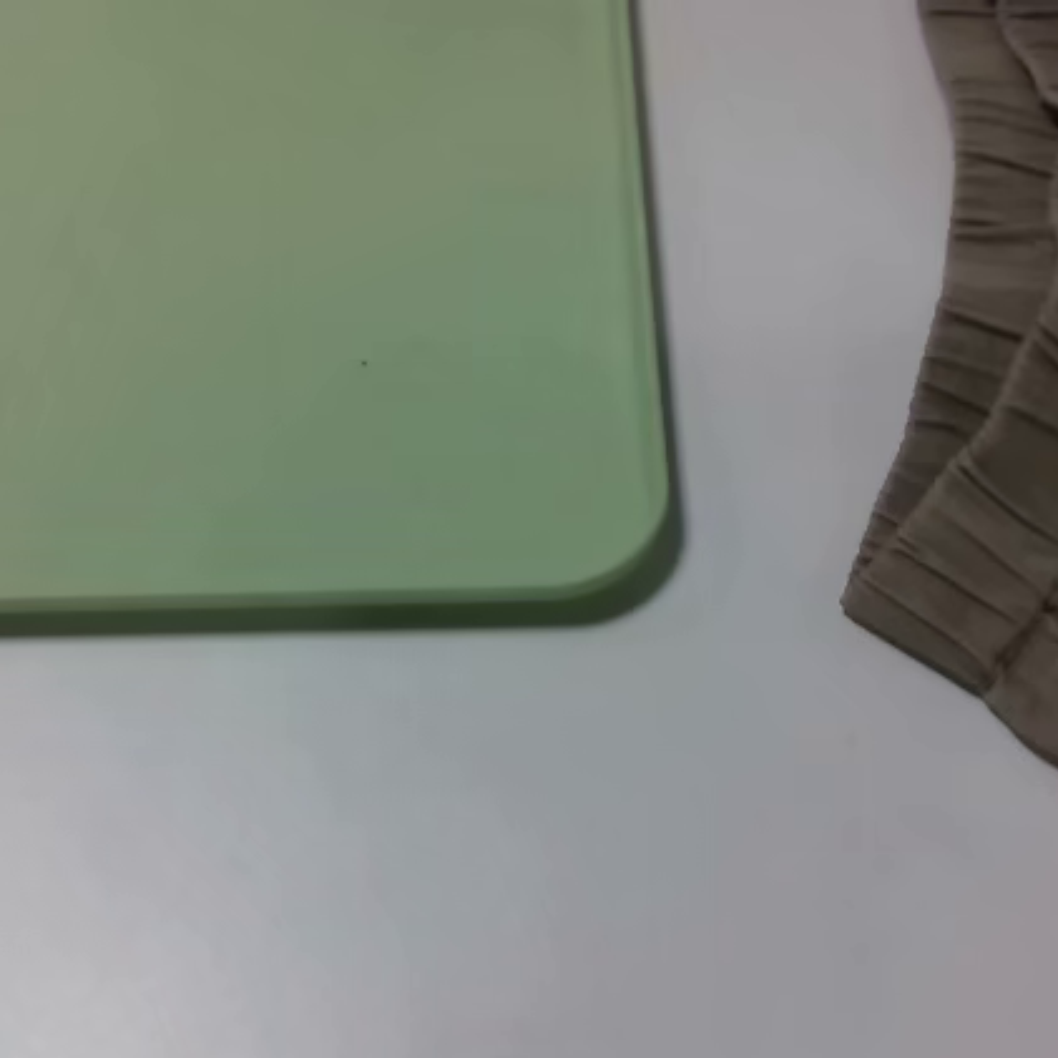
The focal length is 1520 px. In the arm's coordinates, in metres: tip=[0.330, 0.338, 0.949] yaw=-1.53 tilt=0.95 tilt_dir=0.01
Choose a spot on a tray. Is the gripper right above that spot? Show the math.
Tray: at (174, 307)
Going straight down, the gripper lands: below the image
Error right in the image: about -0.086 m
Error up in the image: about 0.281 m
Image right, in the arm's axes = (cos(yaw), sin(yaw)) = (cos(-1.53), sin(-1.53)) = (0.041, -0.999)
Image up, in the arm's axes = (-sin(yaw), cos(yaw)) = (0.999, 0.041)
Move = error right * image right + error up * image up = -0.086 * (0.041, -0.999) + 0.281 * (0.999, 0.041) = (0.277, 0.097) m
New position = tip + move = (0.330, 0.338) + (0.277, 0.097) = (0.607, 0.435) m
Length of the move = sqrt(0.277^2 + 0.097^2) = 0.293 m
Lined up (within 0.02 m)? 0.293 >= 0.02, so no
